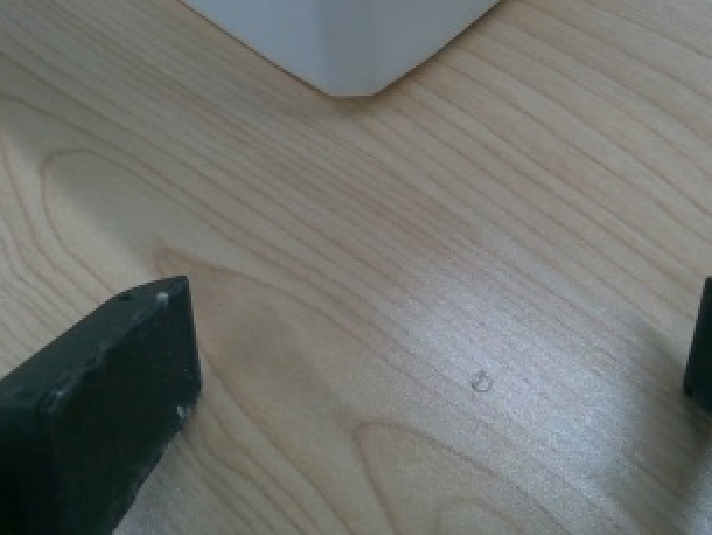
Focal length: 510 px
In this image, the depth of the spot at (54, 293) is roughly 11 centimetres.
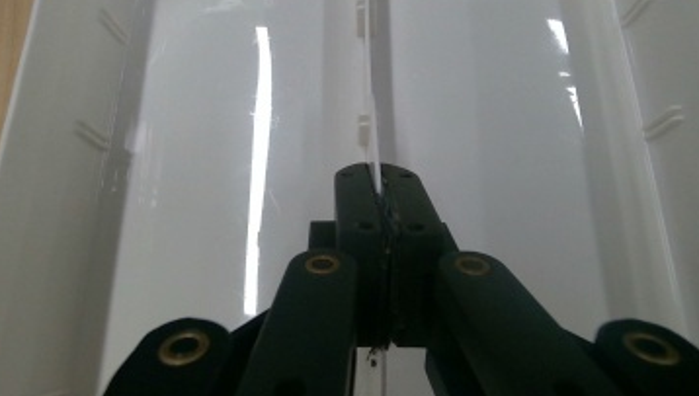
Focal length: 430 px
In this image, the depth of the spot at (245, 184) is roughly 20 centimetres.
